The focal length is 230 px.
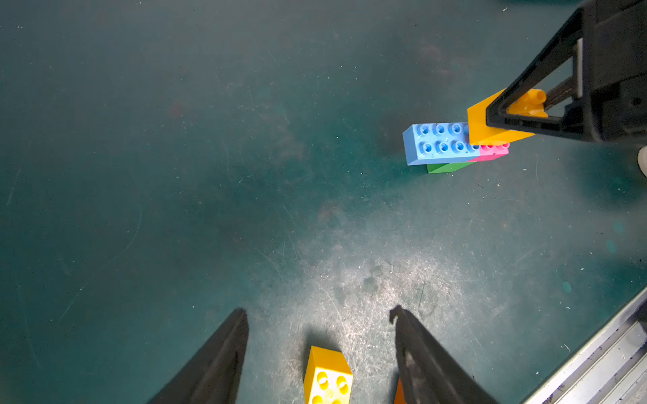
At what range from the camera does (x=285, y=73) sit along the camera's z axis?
10.21 inches

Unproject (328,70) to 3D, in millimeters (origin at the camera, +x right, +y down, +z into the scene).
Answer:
(9, -140, 267)

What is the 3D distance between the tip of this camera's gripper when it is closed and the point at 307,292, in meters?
0.131

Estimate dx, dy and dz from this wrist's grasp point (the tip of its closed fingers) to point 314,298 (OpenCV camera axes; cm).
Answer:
(-0.6, 4.2, 12.5)

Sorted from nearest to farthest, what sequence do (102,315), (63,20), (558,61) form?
(558,61) → (102,315) → (63,20)

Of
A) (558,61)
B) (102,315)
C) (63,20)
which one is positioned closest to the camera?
(558,61)

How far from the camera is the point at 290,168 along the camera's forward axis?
0.240m

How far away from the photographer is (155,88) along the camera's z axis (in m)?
0.237

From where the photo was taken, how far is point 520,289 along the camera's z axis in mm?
251

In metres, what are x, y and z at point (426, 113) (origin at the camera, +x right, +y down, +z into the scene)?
(0.129, -0.095, 0.274)

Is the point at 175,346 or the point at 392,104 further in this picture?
the point at 392,104

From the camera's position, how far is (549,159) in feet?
0.942

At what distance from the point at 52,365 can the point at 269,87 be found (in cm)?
30.2

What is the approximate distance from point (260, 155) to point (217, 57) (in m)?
0.117

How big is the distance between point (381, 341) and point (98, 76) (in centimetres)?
38.0

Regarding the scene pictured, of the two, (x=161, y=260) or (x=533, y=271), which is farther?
(x=533, y=271)

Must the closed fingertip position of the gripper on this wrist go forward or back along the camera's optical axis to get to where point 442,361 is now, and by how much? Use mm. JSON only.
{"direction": "back", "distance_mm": 29}

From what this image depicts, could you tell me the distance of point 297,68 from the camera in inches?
10.34

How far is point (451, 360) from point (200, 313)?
0.685 ft

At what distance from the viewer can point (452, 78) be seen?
28.8cm

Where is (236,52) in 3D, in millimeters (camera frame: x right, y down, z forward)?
(-96, -154, 256)

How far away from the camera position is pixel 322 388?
17.3cm

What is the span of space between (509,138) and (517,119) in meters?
0.034

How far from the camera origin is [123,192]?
215 mm

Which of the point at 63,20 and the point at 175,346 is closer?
the point at 175,346

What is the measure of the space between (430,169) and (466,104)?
0.337 ft

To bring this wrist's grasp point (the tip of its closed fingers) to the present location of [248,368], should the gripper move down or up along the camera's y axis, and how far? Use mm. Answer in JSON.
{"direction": "down", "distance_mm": 94}
